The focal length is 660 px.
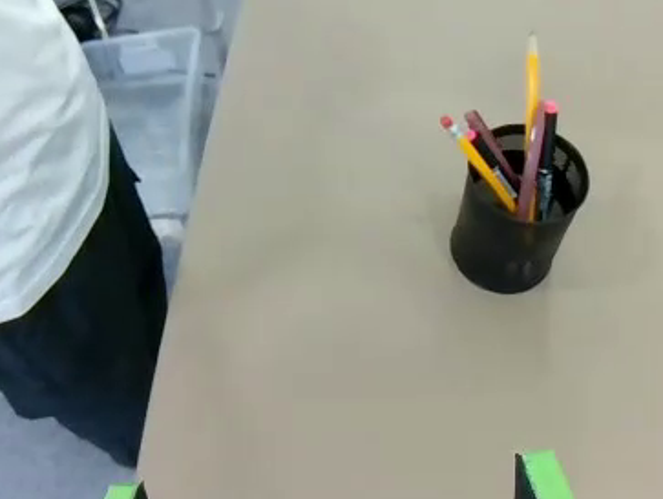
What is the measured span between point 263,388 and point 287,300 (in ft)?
0.231

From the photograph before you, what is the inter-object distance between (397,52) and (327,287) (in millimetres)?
262

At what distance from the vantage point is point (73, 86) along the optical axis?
60.1cm

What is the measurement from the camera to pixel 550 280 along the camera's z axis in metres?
0.495

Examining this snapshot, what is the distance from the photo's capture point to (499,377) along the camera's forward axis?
45.8cm

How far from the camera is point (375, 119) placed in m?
0.579

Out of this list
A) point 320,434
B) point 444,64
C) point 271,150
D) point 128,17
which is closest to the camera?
point 320,434

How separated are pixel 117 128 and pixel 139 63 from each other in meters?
0.206

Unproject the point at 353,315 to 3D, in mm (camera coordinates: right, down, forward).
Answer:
(16, 48, 486)

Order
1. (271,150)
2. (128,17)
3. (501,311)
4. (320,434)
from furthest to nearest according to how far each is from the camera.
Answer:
(128,17) → (271,150) → (501,311) → (320,434)

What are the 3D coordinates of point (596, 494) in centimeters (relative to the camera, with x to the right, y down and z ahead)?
(18.4, 16.6, 41.1)

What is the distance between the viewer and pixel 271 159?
56.1cm

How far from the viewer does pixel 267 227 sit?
0.527 m

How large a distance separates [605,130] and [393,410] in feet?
1.076

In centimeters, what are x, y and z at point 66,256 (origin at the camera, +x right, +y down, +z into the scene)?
(-26.7, 0.5, 63.3)

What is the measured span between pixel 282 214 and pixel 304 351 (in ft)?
0.392

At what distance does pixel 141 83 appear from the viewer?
1.887 m

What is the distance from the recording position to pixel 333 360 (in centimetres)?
46.8

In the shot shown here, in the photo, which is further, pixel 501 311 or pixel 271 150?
pixel 271 150

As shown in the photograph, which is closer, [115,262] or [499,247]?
[499,247]

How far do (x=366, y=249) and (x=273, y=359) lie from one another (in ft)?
0.372

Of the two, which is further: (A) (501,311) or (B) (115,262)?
(B) (115,262)

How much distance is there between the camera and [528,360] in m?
0.462
